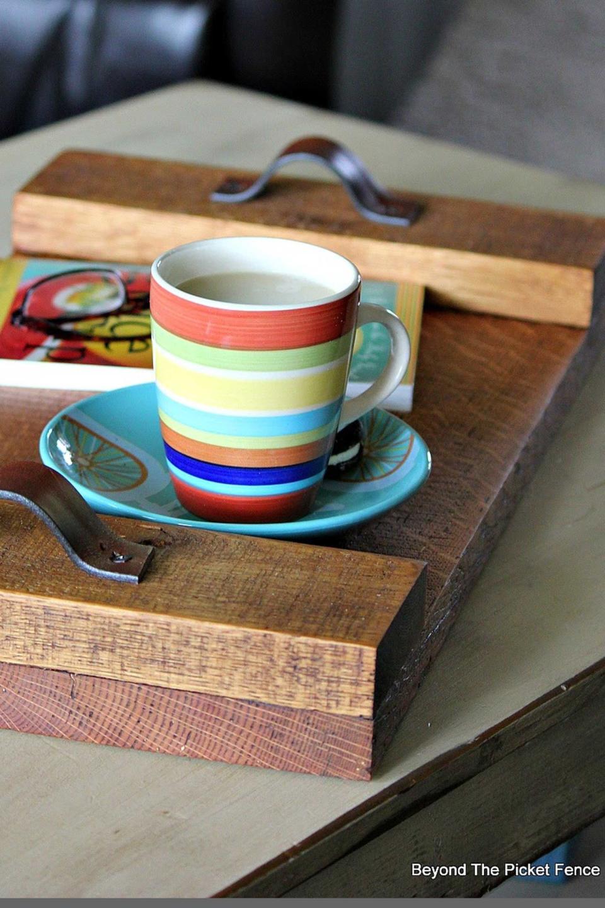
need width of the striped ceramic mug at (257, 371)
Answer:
4.6 in
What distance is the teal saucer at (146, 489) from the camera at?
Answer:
30.0 in
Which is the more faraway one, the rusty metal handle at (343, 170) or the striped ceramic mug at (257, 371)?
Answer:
The rusty metal handle
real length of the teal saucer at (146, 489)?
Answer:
6.7 in
